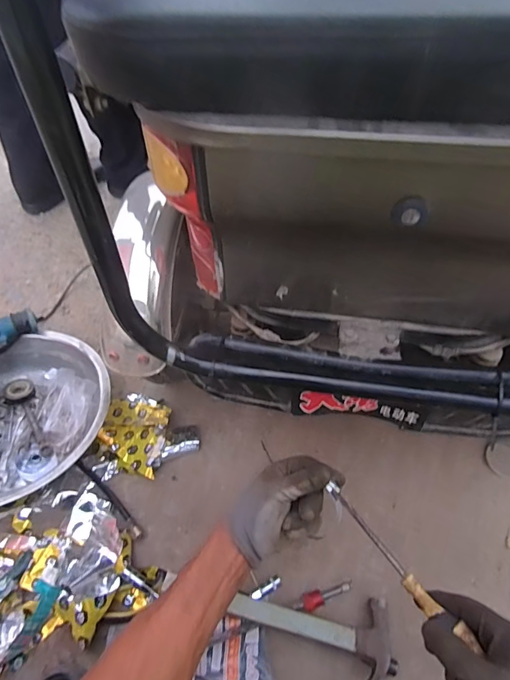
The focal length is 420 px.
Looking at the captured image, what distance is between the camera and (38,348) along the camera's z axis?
84.4 centimetres

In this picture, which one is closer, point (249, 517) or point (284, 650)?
point (249, 517)

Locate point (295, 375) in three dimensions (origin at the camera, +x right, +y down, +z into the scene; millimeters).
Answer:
(48, 42, 497)

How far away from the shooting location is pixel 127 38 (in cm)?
31.2

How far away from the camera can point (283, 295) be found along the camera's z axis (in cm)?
52.8

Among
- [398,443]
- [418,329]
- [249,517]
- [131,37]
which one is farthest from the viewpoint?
[398,443]

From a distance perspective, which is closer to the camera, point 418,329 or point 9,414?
point 418,329

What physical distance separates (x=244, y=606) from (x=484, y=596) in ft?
1.205

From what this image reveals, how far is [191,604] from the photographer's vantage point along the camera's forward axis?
1.388ft

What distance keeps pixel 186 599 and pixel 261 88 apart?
1.583 ft

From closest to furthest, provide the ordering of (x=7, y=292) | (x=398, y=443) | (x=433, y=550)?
(x=433, y=550), (x=398, y=443), (x=7, y=292)

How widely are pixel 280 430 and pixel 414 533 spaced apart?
28.5 cm

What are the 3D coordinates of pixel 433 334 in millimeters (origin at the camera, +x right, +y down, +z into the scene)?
(227, -7, 536)

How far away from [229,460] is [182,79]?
1.969ft

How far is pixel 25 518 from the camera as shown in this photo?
698mm

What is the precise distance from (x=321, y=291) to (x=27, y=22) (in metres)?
0.364

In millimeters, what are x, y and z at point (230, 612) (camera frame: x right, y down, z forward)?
(-36, 404, 600)

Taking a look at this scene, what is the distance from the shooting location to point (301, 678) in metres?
0.559

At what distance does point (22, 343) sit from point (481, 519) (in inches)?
36.08

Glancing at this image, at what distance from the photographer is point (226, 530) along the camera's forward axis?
46.2 cm

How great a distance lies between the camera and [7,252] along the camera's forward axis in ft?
3.644

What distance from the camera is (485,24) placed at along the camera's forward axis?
0.275 metres

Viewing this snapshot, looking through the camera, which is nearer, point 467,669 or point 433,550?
point 467,669
